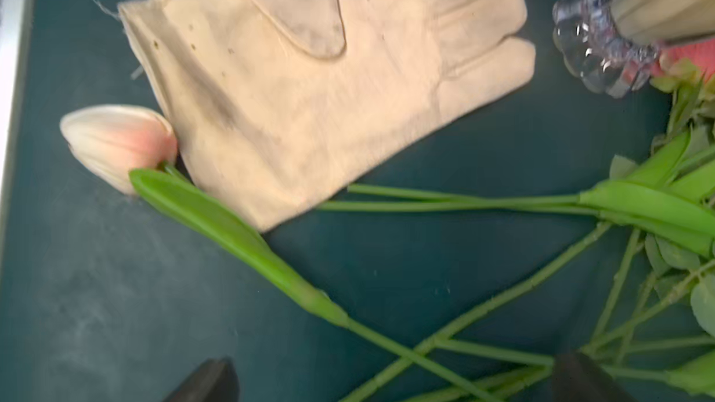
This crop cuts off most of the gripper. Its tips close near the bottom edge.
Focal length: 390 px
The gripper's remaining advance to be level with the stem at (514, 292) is 0.129 m.
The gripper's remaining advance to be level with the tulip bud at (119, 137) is 0.106 m.
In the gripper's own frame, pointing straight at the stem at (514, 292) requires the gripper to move down.
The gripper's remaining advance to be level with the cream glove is 0.181 m.
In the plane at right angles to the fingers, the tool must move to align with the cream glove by 0.043 m to the left and 0.040 m up.
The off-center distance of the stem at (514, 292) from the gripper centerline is 0.082 m to the right.
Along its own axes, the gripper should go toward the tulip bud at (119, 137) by 0.126 m to the left and 0.017 m up.
